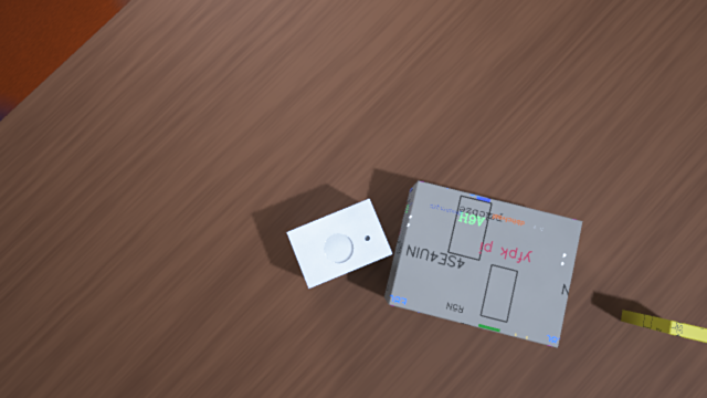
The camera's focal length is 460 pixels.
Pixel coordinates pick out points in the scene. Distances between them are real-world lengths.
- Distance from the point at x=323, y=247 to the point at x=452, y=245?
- 0.122 m.
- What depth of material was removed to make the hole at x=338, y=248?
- 0.003 m.
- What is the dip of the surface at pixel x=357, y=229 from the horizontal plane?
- 0 degrees.
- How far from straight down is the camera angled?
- 7 degrees.
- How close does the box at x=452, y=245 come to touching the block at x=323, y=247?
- 0.008 m.
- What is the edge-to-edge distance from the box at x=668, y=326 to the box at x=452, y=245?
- 0.091 m.
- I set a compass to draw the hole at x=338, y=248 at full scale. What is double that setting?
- 0.028 m.
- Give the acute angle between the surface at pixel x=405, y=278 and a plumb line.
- 90 degrees.
